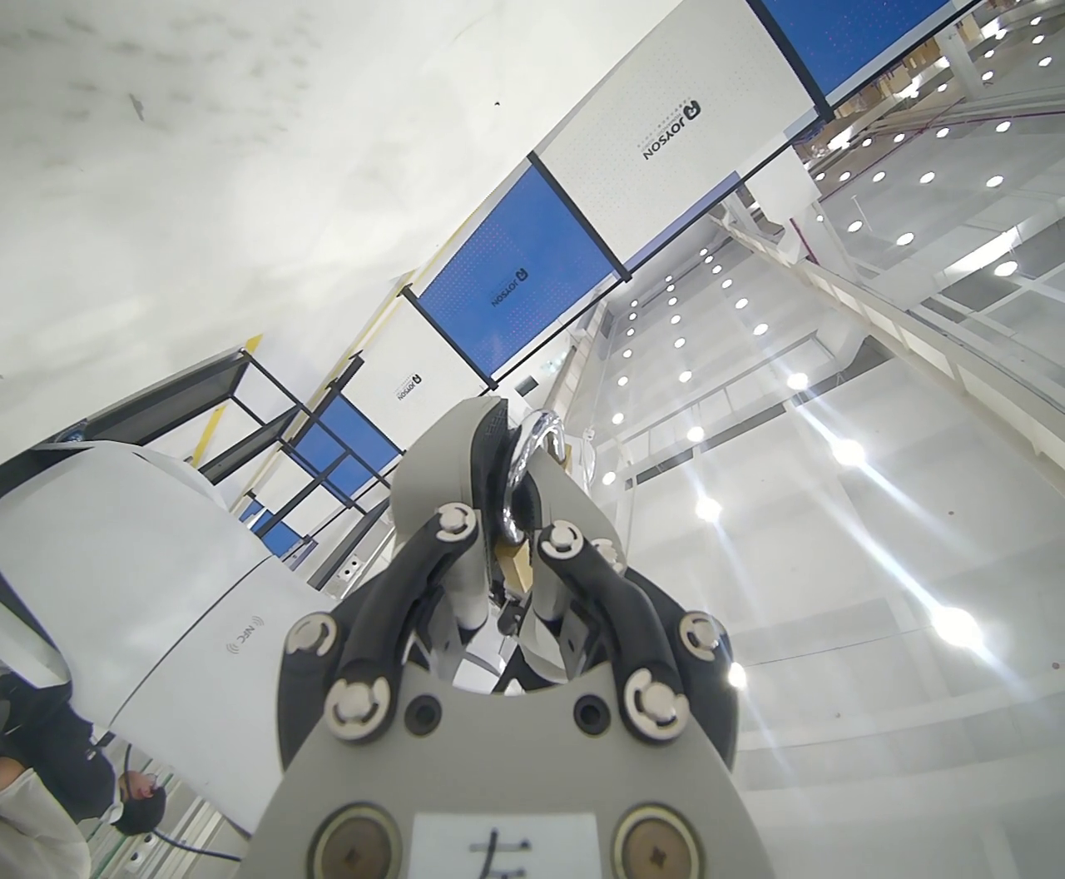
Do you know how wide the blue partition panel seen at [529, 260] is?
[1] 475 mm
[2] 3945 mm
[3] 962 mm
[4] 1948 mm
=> 3
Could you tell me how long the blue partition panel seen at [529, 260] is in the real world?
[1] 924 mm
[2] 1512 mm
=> 2
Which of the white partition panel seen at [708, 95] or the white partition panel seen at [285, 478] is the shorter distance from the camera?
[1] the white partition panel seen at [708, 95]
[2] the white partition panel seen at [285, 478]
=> 1
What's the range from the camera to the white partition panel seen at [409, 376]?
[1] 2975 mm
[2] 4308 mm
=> 2
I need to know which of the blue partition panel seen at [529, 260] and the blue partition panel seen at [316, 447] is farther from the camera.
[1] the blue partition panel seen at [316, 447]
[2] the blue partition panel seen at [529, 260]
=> 1
